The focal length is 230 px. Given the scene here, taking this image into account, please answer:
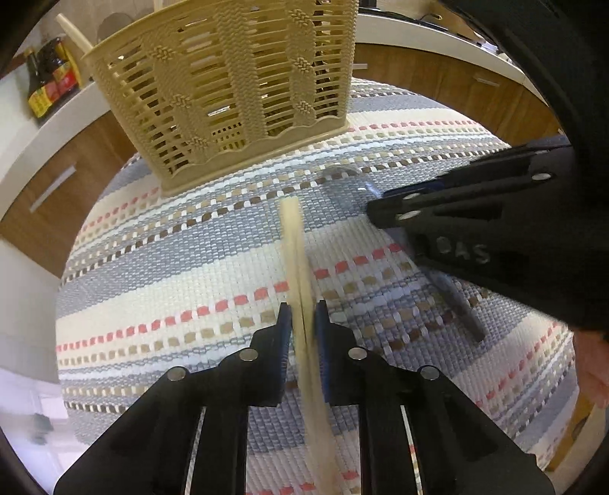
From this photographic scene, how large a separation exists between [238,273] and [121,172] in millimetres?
207

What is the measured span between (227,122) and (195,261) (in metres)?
0.10

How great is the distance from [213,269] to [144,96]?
12.4cm

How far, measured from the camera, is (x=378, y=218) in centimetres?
13.9

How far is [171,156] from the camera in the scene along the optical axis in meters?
0.14

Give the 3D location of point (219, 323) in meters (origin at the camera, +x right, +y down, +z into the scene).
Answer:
(-0.050, 0.042, 0.128)

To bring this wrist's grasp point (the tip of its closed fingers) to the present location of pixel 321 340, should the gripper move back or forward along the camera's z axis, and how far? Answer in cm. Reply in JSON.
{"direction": "back", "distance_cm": 3.8}

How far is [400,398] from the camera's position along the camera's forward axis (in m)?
0.06

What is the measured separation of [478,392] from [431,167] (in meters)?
0.18

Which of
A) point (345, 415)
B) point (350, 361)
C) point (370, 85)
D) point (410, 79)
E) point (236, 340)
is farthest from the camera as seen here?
point (410, 79)

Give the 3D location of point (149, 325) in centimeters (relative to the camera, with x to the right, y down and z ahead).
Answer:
(-10.4, 4.9, 12.6)

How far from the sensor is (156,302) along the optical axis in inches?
5.26

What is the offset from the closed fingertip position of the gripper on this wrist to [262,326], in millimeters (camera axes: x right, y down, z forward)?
(-23, 7, -4)

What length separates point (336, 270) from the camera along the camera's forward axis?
0.458 ft

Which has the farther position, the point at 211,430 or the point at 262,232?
the point at 262,232

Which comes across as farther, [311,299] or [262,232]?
[262,232]

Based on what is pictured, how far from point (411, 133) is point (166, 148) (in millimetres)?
224

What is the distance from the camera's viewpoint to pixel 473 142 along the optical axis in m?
0.20

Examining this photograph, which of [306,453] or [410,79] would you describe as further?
[410,79]

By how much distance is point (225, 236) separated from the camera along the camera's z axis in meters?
0.15

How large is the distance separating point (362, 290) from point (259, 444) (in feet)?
0.36

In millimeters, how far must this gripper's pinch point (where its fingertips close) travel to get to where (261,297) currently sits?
26

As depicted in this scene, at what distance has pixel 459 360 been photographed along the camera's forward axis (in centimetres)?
11.0

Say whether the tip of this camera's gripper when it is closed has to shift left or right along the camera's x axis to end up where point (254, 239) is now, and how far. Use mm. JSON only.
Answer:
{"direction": "left", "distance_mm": 33}

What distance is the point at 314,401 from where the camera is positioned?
0.10m

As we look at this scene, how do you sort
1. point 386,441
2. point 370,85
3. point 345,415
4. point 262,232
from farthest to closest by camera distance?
point 370,85, point 262,232, point 345,415, point 386,441

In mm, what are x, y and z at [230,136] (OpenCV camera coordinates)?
(-54, -85, 152)
